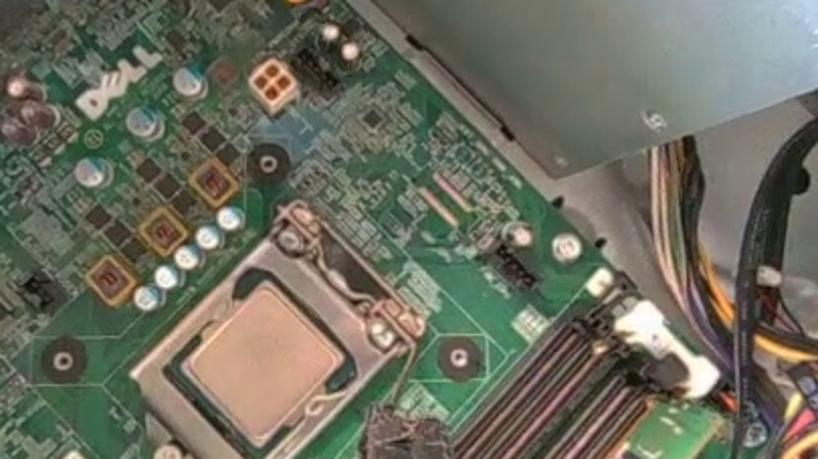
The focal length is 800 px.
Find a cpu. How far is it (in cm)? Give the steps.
Position in the image: (261, 356)
Edges: (217, 408), (310, 318)
Size in pixels = sqrt((310 - 217)^2 + (408 - 318)^2) = 129 px
True size ≈ 3.4 cm
Depth = focal length * true size / size in pixels = 800 * 3.4 / 129 = 21.1 cm
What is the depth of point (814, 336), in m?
0.245
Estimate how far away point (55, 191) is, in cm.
22.2
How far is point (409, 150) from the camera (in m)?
0.233
